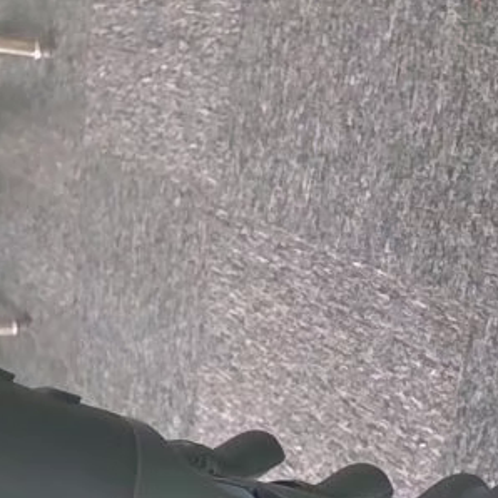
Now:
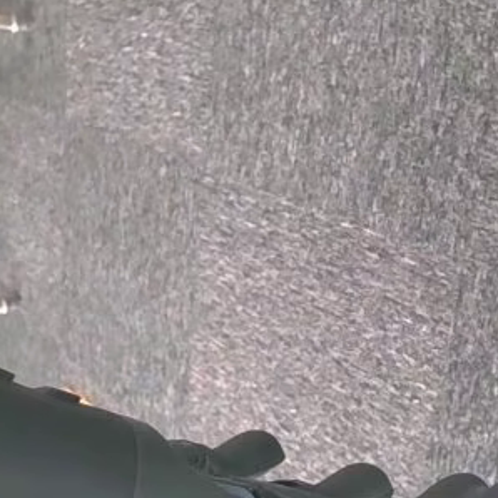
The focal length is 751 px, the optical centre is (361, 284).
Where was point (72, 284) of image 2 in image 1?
[83, 309]
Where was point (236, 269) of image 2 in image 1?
[246, 303]
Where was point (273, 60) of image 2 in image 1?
[290, 98]
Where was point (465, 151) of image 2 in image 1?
[479, 197]
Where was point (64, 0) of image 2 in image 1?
[86, 30]
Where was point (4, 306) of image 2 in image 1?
[14, 327]
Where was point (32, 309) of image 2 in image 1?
[42, 332]
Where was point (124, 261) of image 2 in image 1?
[135, 289]
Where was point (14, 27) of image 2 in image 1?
[36, 54]
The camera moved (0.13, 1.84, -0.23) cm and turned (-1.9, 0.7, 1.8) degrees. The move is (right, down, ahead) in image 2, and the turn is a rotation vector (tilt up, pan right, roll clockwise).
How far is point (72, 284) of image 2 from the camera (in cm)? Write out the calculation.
Same point in image 1: (83, 309)
Lens distortion: small
Corrected for the turn = (83, 309) rotated by (1.9, -0.7, -1.8) degrees = (73, 293)
Disparity in y = 293 - 284 = 9 px, too small to triangulate
Estimated depth ≈ 144.0 cm
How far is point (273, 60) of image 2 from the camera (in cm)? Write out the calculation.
Same point in image 1: (290, 98)
Lens distortion: small
Corrected for the turn = (290, 98) rotated by (1.9, -0.7, -1.8) degrees = (274, 74)
Disparity in y = 74 - 60 = 14 px
Pixels from centre = 74 - 284 = -210 px
Depth = (focal length · move down - pixels from centre · move ahead) / disparity = (751 · 1.84 - (-210) · (-0.23)) / 14 = (1381.84 - 48.3) / 14 = 1333.54 / 14 = 95.3 cm
